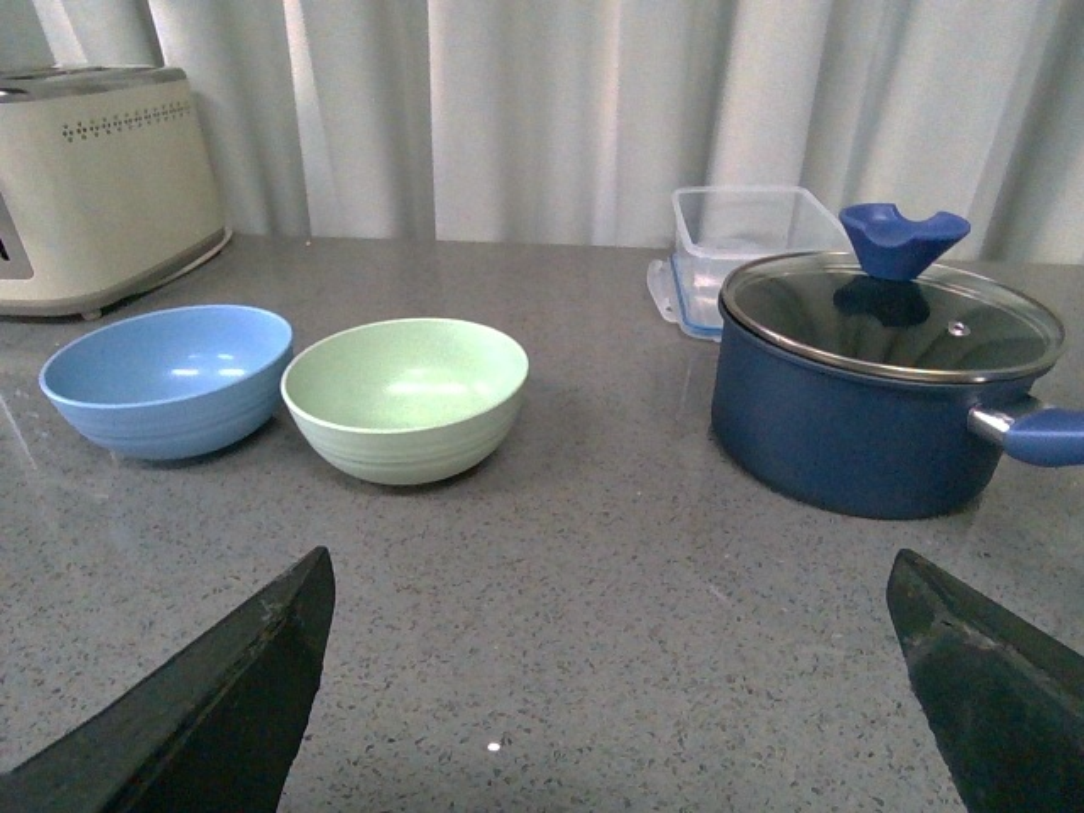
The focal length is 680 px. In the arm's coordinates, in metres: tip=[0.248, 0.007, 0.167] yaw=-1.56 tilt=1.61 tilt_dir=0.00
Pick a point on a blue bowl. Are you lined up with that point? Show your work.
Blue bowl: at (166, 378)
Where the gripper would land if it went straight down: below the picture
Offset right in the picture ≈ -0.258 m
Offset up in the picture ≈ 0.326 m
Picture right, in the arm's axes = (cos(yaw), sin(yaw)) = (cos(-1.56), sin(-1.56)) = (0.011, -1.000)
Picture up, in the arm's axes = (-sin(yaw), cos(yaw)) = (1.000, 0.011)
Move = offset right * picture right + offset up * picture up = -0.258 * (0.011, -1.000) + 0.326 * (1.000, 0.011) = (0.323, 0.262) m
New position = tip + move = (0.248, 0.007) + (0.323, 0.262) = (0.571, 0.269) m
Length of the move = sqrt(0.323^2 + 0.262^2) = 0.416 m
Lined up (within 0.02 m)? 0.416 >= 0.02, so no
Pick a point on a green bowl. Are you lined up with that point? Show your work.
Green bowl: at (403, 398)
Where the gripper would land if it went straight down: below the picture
Offset right in the picture ≈ -0.100 m
Offset up in the picture ≈ 0.309 m
Picture right, in the arm's axes = (cos(yaw), sin(yaw)) = (cos(-1.56), sin(-1.56)) = (0.011, -1.000)
Picture up, in the arm's axes = (-sin(yaw), cos(yaw)) = (1.000, 0.011)
Move = offset right * picture right + offset up * picture up = -0.100 * (0.011, -1.000) + 0.309 * (1.000, 0.011) = (0.308, 0.103) m
New position = tip + move = (0.248, 0.007) + (0.308, 0.103) = (0.556, 0.110) m
Length of the move = sqrt(0.308^2 + 0.103^2) = 0.325 m
Lined up (within 0.02 m)? 0.325 >= 0.02, so no
